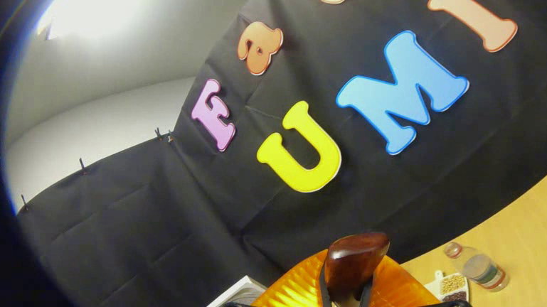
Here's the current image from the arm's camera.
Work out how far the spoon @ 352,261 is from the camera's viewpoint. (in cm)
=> Close to 8.4 centimetres.
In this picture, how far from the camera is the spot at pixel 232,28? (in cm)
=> I'd say 94.9 centimetres.
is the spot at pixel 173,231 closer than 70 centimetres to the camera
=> No.
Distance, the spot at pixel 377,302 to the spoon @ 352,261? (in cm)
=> Roughly 2.6 centimetres in a straight line.
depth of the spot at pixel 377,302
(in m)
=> Maybe 0.072 metres.
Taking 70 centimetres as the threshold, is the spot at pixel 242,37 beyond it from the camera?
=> Yes.
